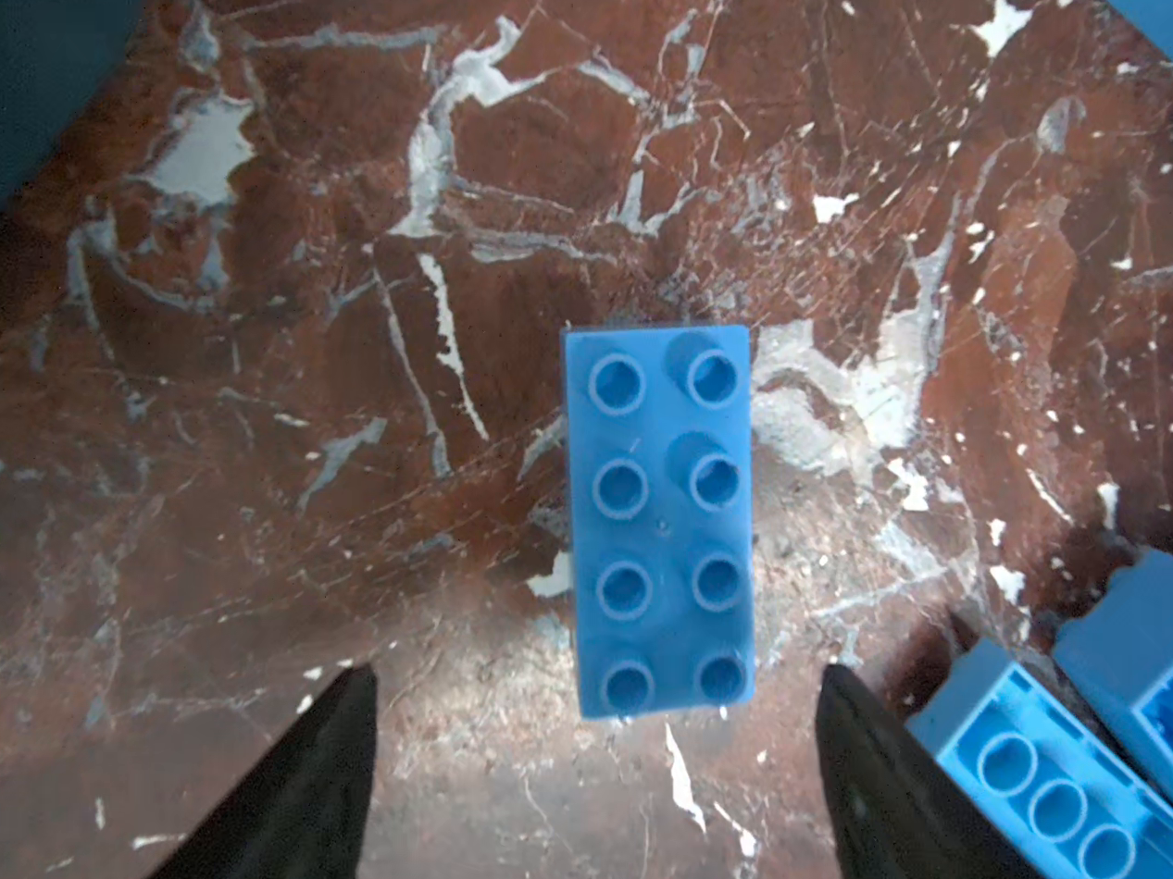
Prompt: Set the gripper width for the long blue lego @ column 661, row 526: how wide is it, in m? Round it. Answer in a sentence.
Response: In reality, the long blue lego @ column 661, row 526 is 0.03m wide.

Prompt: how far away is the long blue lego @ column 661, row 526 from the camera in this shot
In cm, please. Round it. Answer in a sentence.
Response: The camera is separated from the long blue lego @ column 661, row 526 by 11cm.

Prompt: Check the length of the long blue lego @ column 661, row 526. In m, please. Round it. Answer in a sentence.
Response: The estimate for the length of the long blue lego @ column 661, row 526 is 0.06m.

